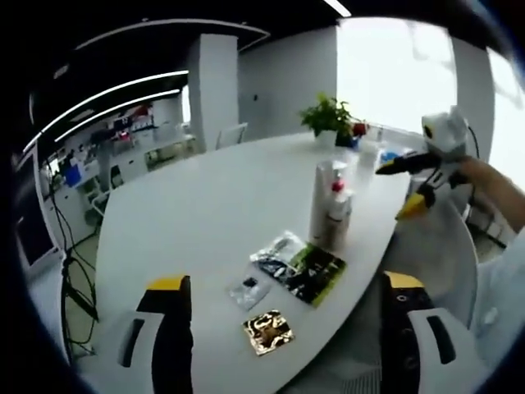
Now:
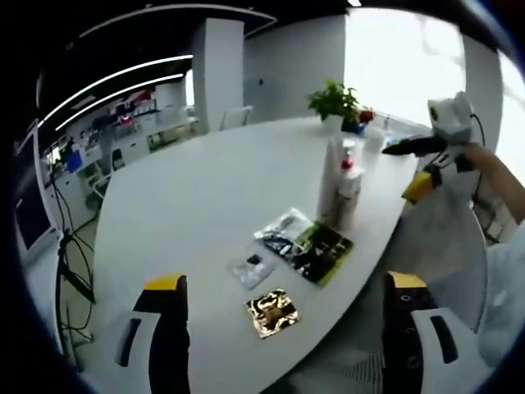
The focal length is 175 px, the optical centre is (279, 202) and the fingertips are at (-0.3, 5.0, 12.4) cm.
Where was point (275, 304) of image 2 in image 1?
[270, 324]
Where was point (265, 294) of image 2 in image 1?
[261, 315]
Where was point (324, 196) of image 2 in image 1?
[315, 219]
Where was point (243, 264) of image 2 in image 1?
[239, 287]
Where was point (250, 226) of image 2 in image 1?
[246, 247]
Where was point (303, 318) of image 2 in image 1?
[298, 337]
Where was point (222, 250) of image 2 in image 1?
[220, 273]
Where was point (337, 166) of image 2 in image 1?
[327, 189]
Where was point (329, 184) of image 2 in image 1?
[319, 207]
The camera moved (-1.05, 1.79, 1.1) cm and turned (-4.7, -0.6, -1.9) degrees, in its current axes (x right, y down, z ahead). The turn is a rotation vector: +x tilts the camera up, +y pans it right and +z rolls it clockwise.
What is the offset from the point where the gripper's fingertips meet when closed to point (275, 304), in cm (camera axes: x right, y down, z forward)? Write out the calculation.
Match in image 1: (270, 324)
Lens distortion: too large to triangulate
Depth ≈ 21.8 cm
Right of the camera ≈ -0.6 cm
Down from the camera ≈ 14.5 cm
From the fingertips = (right, down, depth) − fingertips = (-0.6, 14.5, 21.8) − (-0.3, 5.0, 12.4) = (-0.3, 9.5, 9.4) cm
Is that point where the fingertips would close? no
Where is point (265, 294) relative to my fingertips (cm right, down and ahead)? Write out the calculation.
Match in image 1: (261, 315)
Lens distortion: too large to triangulate
Depth ≈ 23.1 cm
Right of the camera ≈ -2.1 cm
Down from the camera ≈ 13.5 cm
From the fingertips = (right, down, depth) − fingertips = (-2.1, 13.5, 23.1) − (-0.3, 5.0, 12.4) = (-1.8, 8.5, 10.7) cm
Is that point where the fingertips would close? no
